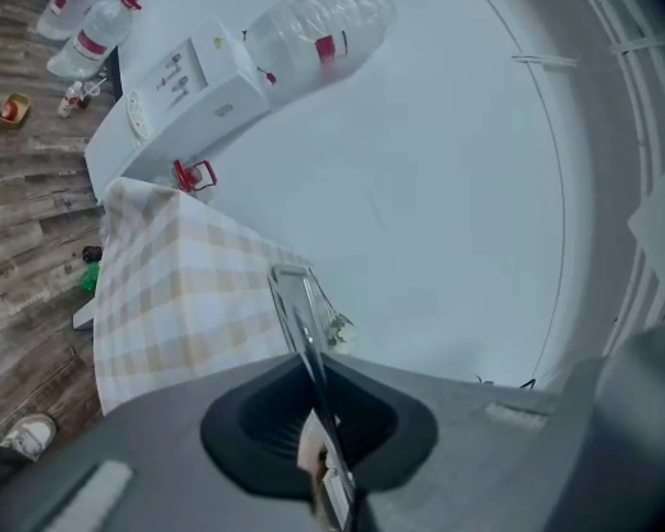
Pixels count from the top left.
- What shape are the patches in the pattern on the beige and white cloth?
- They are squarish, forming a checkered pattern.
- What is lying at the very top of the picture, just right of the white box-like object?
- A large clear plastic bottle
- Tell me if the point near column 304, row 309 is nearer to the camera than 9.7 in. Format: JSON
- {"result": false}
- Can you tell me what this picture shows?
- A gripper-mounted camera looks into a room with a pale wall, a checkered cloth over a surface, large clear plastic bottles, a white box-like object and a wood-look floor.
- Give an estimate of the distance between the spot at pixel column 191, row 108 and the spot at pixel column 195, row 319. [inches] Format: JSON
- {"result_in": 24.5}
